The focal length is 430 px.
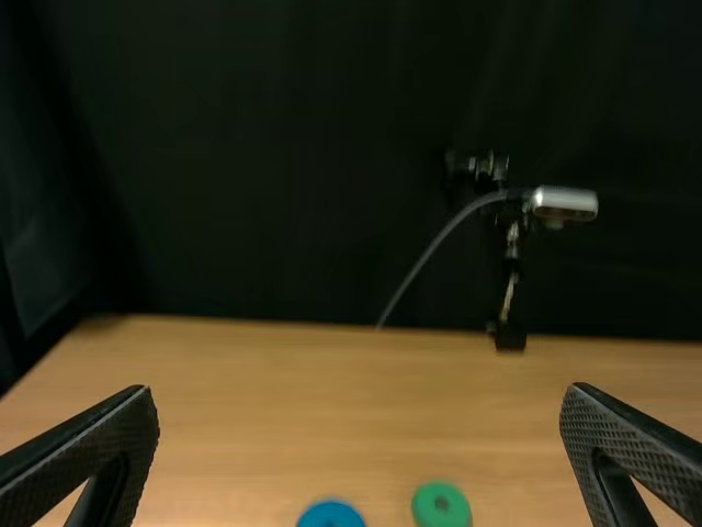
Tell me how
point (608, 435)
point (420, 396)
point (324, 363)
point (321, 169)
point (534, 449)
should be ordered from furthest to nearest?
1. point (321, 169)
2. point (324, 363)
3. point (420, 396)
4. point (534, 449)
5. point (608, 435)

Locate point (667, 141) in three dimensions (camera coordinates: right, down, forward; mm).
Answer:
(529, -204, 719)

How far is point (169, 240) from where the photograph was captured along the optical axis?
2.363 ft

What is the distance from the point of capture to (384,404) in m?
0.566

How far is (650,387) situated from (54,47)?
3.224 feet

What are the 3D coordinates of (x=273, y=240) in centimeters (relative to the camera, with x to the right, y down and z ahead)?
(-14.0, -3.5, 74.3)

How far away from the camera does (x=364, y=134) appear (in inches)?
27.38

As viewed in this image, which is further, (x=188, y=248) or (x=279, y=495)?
(x=188, y=248)

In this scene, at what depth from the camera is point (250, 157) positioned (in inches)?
26.56

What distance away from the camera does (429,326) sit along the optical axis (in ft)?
2.794

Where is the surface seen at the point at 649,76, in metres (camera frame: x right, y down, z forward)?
(0.465, -0.292, 0.669)

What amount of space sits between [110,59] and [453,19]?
1.610 feet

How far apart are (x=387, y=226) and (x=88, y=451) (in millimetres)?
716

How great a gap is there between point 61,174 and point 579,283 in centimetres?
91.7

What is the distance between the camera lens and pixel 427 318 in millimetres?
852

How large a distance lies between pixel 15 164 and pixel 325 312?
52.2cm

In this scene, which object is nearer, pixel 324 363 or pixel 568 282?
pixel 324 363

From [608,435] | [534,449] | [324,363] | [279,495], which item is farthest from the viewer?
[324,363]

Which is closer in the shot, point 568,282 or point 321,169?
point 321,169

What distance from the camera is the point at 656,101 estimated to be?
687 mm

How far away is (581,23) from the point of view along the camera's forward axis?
2.080 ft

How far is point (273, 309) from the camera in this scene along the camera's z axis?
2.634ft

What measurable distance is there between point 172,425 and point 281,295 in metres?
0.325
